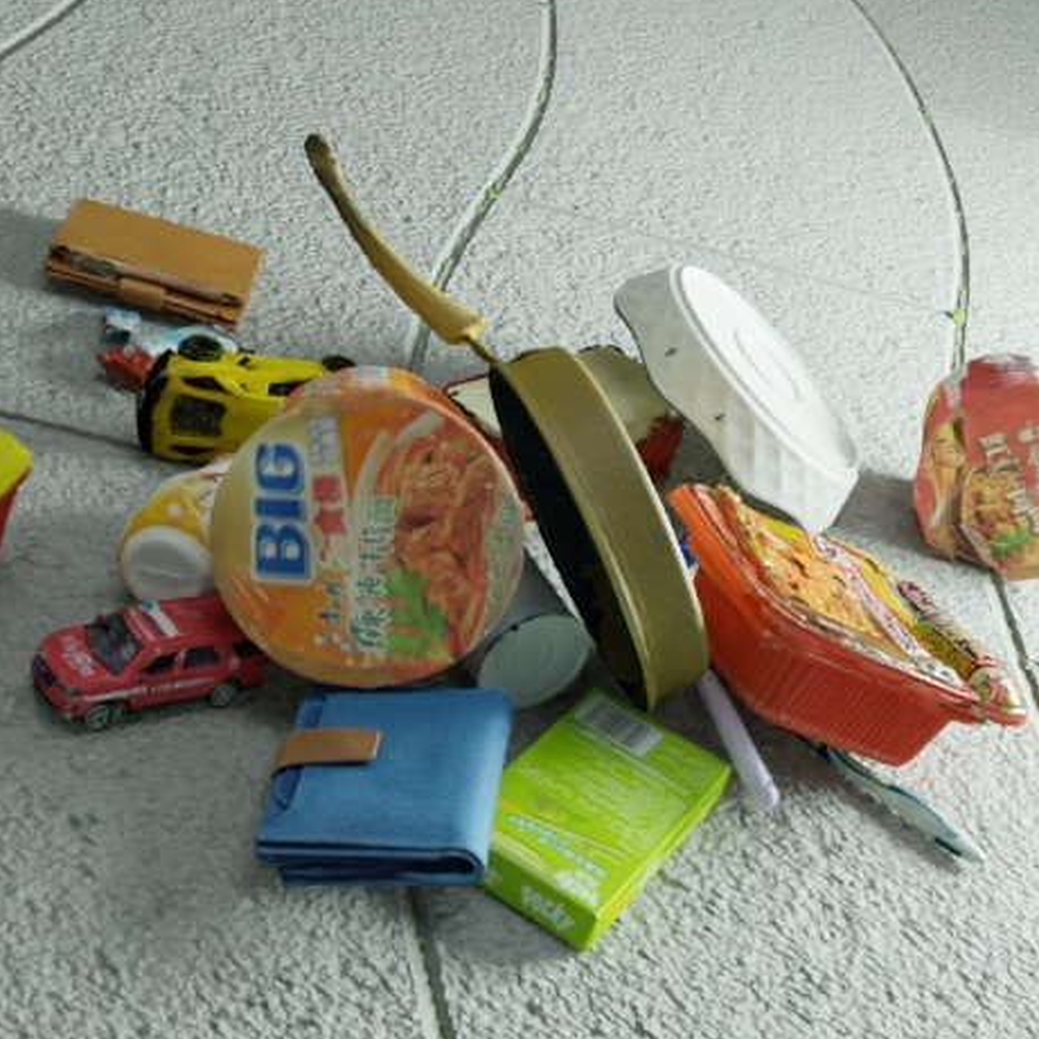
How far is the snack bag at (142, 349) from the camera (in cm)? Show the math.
Opposite edges: (101, 376), (213, 328)
Real span: about 7.5 cm
Apparent span = sqrt((213 - 101)^2 + (376 - 328)^2) = 122 px
Focal length: about 2070 px
Depth = focal length * real span / apparent span = 2070 * 7.5 / 122 = 127.3 cm
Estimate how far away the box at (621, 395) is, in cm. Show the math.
Opposite edges: (446, 384), (681, 439)
Real span: about 14.9 cm
Apparent span = sqrt((681 - 446)^2 + (439 - 384)^2) = 241 px
Depth = focal length * real span / apparent span = 2070 * 14.9 / 241 = 128.0 cm
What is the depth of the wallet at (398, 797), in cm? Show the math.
Opposite edges: (270, 786), (500, 786)
Real span: about 10.7 cm
Apparent span = 500 - 270 = 230 px
Depth = focal length * real span / apparent span = 2070 * 10.7 / 230 = 96.3 cm
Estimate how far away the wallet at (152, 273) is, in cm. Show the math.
Opposite edges: (52, 236), (250, 295)
Real span: about 13.5 cm
Apparent span = sqrt((250 - 52)^2 + (295 - 236)^2) = 207 px
Depth = focal length * real span / apparent span = 2070 * 13.5 / 207 = 135.0 cm
